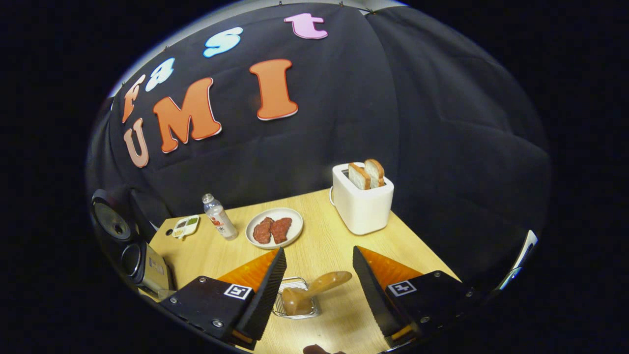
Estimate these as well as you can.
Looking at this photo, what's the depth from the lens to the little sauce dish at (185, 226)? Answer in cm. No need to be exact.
50 centimeters
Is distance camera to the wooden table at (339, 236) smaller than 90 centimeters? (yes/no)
Yes
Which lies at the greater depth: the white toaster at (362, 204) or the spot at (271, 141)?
The spot at (271, 141)
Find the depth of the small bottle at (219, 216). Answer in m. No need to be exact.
0.41 meters
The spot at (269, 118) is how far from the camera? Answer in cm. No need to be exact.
53 centimeters
